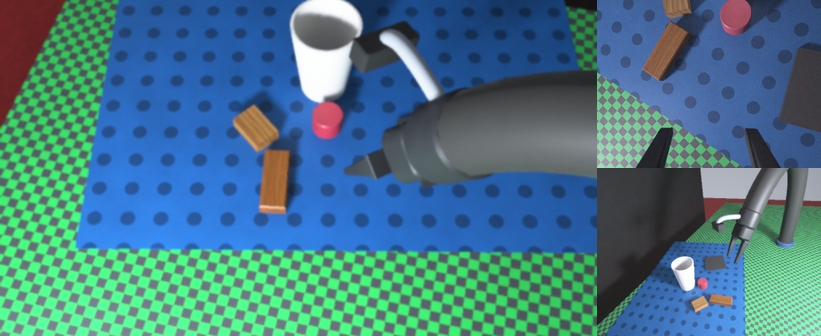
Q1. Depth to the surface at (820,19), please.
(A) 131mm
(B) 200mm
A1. (B)

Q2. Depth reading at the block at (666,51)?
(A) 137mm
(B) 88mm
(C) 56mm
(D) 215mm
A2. (D)

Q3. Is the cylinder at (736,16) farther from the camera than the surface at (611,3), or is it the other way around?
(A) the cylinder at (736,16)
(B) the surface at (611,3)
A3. (B)

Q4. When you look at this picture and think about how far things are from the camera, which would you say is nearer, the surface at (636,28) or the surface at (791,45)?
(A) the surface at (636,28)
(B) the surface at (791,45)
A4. (B)

